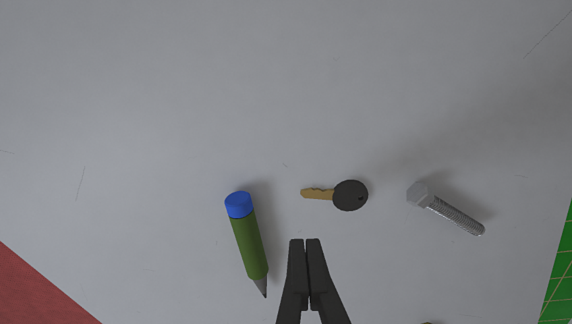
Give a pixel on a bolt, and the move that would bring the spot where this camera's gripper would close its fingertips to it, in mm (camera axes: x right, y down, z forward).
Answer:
(426, 198), offset (78, -24, 18)

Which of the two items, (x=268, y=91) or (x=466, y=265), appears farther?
(x=466, y=265)

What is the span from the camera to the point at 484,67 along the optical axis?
0.424ft

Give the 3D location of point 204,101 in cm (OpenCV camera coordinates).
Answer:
(-4.7, -3.5, 13.7)

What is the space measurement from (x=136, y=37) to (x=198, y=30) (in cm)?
3.2

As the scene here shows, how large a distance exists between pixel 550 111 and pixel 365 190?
11.4 centimetres

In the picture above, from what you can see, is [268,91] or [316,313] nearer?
[268,91]

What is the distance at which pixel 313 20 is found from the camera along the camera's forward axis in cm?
11.9

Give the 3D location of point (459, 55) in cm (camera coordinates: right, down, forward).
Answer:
(9.1, -5.6, 12.6)

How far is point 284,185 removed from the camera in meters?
0.164

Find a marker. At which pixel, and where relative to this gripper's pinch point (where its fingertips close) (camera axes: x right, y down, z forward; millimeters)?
[248, 237], offset (-36, 5, 31)

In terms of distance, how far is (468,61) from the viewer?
5.03 inches

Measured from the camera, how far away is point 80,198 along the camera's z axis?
169 millimetres

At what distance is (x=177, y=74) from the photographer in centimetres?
13.1

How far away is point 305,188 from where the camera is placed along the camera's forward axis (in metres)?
0.165

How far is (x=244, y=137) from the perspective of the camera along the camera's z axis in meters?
0.148

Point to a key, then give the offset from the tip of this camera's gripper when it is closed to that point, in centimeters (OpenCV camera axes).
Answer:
(340,194), offset (2.7, -2.5, 3.1)

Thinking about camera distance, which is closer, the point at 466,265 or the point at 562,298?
the point at 466,265

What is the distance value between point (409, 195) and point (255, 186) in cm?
10.4

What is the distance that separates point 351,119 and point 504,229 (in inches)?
6.12
